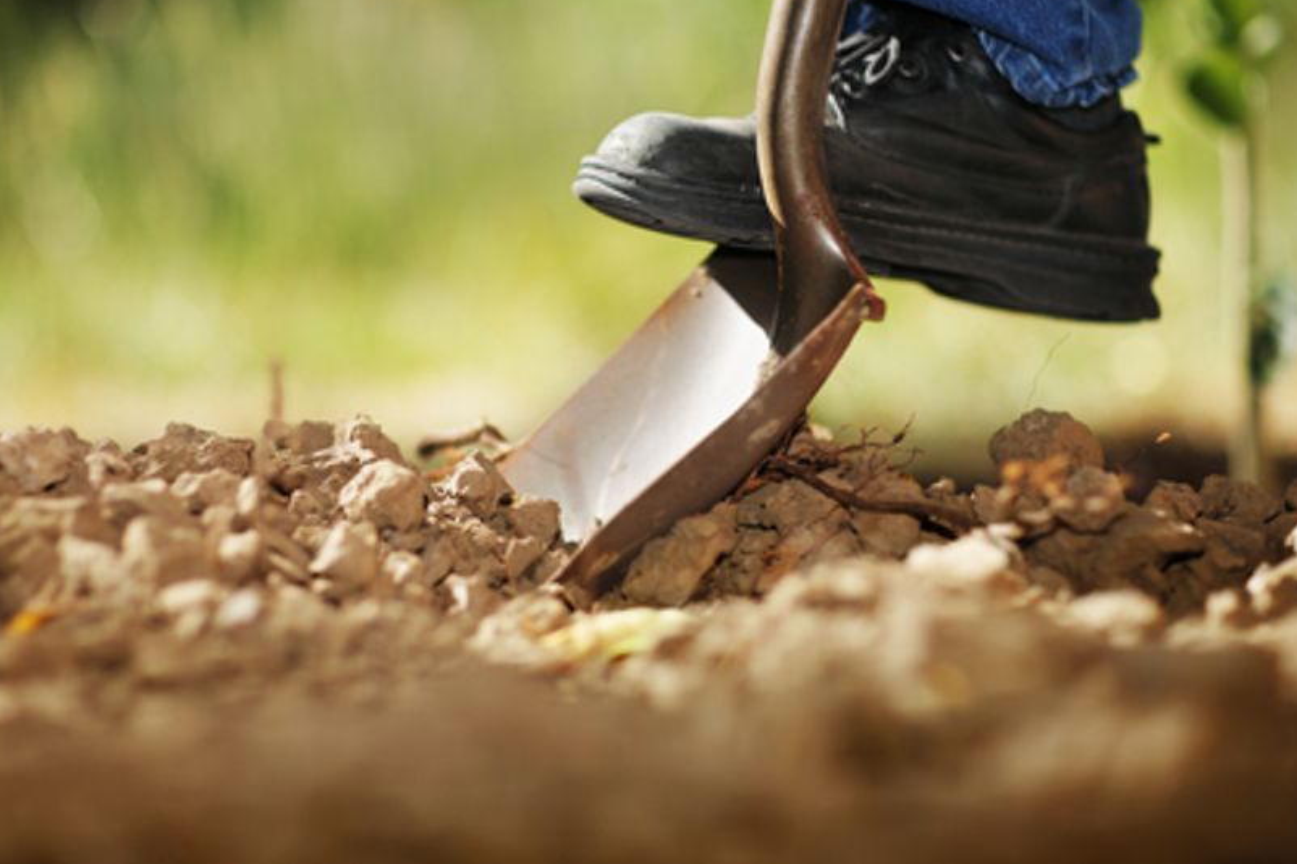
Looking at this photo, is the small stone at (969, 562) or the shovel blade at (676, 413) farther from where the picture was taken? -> shovel blade
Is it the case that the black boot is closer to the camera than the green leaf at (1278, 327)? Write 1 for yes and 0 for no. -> 1
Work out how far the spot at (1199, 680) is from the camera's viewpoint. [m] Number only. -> 0.8
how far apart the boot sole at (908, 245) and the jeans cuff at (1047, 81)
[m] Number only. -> 0.1
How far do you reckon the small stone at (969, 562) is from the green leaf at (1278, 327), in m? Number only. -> 0.6
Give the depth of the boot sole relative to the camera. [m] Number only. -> 1.2
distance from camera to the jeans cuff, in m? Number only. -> 1.2
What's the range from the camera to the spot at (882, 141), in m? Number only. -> 1.2
